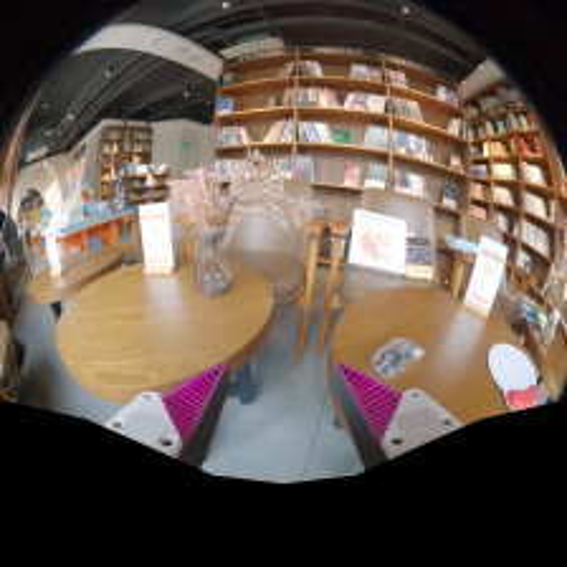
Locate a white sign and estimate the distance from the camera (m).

(x=158, y=236), 0.59 m

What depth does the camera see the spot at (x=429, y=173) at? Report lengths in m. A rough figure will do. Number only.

1.71

